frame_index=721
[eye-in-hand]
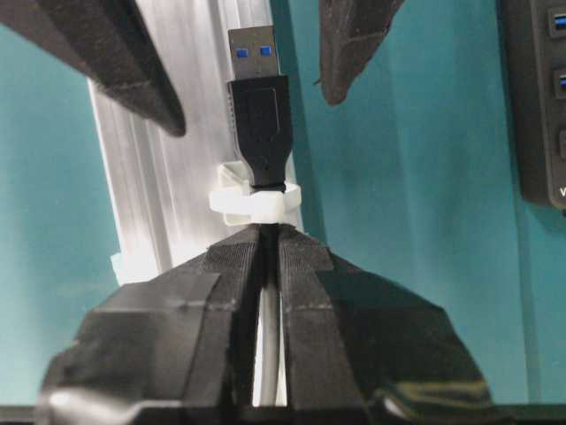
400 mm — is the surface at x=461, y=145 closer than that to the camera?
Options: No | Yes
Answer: Yes
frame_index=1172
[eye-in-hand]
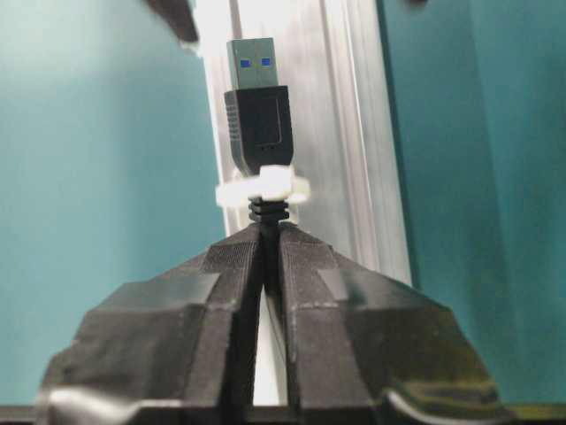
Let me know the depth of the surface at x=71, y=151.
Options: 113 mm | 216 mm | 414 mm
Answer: 216 mm
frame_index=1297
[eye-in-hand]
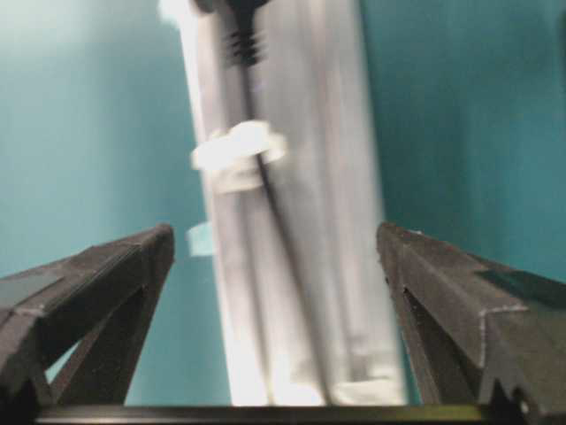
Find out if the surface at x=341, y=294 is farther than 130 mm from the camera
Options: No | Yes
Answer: Yes
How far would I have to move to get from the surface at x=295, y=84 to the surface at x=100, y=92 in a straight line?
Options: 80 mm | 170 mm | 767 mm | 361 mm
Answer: 80 mm
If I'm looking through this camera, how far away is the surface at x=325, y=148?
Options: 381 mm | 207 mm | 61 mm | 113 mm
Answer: 207 mm
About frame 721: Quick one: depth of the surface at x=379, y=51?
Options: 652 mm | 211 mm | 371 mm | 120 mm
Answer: 211 mm
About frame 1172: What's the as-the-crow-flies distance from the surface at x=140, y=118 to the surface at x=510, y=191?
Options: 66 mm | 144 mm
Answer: 144 mm
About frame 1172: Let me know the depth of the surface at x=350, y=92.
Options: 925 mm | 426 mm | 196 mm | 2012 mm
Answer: 196 mm
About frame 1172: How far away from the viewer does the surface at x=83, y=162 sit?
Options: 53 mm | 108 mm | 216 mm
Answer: 216 mm
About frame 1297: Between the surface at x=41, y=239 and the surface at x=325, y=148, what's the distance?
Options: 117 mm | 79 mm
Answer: 117 mm
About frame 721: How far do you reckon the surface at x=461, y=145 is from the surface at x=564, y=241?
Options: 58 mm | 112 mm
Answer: 58 mm
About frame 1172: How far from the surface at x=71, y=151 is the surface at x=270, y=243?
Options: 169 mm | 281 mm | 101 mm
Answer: 101 mm
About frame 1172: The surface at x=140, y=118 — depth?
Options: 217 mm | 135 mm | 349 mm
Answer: 217 mm
